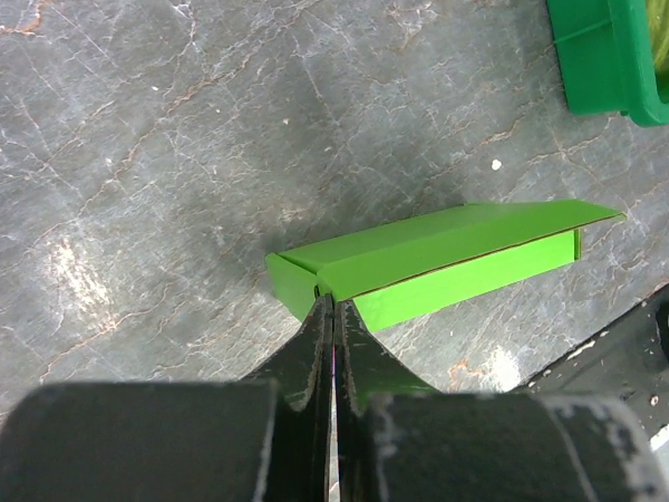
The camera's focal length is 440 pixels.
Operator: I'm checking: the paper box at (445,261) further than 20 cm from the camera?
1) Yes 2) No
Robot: 2
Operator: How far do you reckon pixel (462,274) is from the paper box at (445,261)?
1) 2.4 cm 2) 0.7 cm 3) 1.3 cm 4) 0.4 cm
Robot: 1
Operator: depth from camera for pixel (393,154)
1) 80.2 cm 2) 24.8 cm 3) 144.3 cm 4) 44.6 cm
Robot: 2
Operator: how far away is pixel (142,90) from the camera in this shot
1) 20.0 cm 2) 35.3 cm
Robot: 1
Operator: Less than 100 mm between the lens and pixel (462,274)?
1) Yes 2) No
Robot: 2
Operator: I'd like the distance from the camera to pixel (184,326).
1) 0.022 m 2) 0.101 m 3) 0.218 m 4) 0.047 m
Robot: 3
